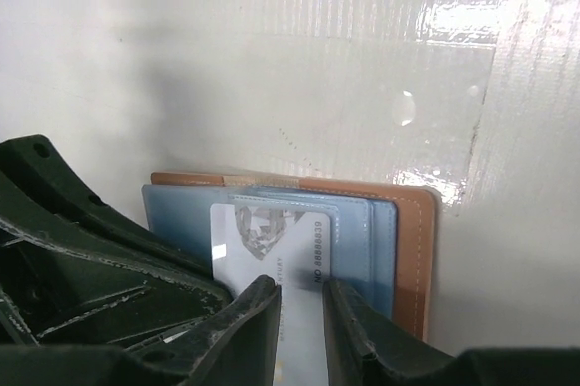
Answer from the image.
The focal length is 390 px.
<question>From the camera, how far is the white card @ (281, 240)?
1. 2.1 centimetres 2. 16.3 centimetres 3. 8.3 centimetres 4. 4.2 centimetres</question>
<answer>2. 16.3 centimetres</answer>
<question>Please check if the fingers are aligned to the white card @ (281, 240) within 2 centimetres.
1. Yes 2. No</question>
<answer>1. Yes</answer>
